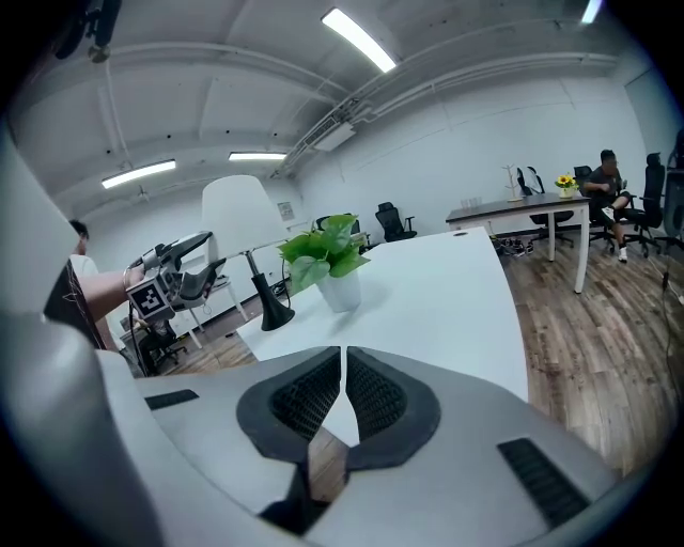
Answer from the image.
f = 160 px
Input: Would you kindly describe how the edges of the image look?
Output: Curved by fisheye distortion, with dark corners
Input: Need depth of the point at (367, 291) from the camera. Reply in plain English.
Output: About 0.42 meters.
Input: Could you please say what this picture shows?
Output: A wide-angle view over a gripper shows a white table with a lamp and a potted plant, in a bright room with office chairs, another table and people in the background.
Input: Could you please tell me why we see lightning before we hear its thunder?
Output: Light travels much faster than sound, so the flash reaches us first.
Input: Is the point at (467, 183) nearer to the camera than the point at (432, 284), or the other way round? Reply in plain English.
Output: It looks like the point at (432, 284) is nearer.
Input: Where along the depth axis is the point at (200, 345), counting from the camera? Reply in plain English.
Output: Close to 2.04 meters.
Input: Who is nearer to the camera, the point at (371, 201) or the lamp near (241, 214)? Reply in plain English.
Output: The lamp near (241, 214) is nearer the lens.
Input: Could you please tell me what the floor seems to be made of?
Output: Wood or wood-look planks
